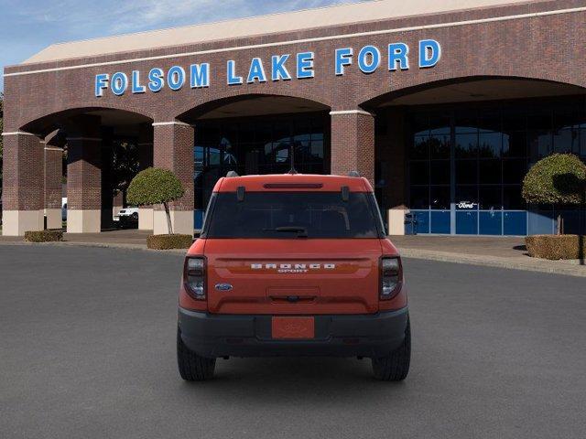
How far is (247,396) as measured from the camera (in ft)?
21.1

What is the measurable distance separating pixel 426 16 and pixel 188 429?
25.5 metres

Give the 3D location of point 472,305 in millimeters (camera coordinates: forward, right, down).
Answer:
(12219, 2909, 1399)

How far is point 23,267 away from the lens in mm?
19625

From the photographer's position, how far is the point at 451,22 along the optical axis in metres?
28.0

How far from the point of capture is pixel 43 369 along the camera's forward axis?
7.52 metres

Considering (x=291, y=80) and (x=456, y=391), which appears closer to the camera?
(x=456, y=391)

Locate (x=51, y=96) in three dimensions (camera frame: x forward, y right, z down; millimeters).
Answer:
(38531, -12300, -6278)

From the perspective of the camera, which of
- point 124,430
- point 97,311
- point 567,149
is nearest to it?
point 124,430

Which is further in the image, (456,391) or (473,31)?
(473,31)

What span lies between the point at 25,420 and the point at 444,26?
25.2 m

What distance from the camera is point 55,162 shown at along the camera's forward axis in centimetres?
4594

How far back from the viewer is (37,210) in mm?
39594

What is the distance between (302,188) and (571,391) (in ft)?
9.65

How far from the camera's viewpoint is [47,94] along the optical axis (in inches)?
1524

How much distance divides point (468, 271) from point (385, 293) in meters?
13.3

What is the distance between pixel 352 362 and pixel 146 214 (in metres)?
39.2

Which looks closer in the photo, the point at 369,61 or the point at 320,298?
the point at 320,298

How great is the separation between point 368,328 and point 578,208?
3042 cm

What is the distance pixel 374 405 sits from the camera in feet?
20.1

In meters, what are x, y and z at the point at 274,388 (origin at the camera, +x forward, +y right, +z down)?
(6.74, -0.17, 1.51)

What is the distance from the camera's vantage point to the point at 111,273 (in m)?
17.9

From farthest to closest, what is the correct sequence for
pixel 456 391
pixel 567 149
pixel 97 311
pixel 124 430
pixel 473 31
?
1. pixel 567 149
2. pixel 473 31
3. pixel 97 311
4. pixel 456 391
5. pixel 124 430
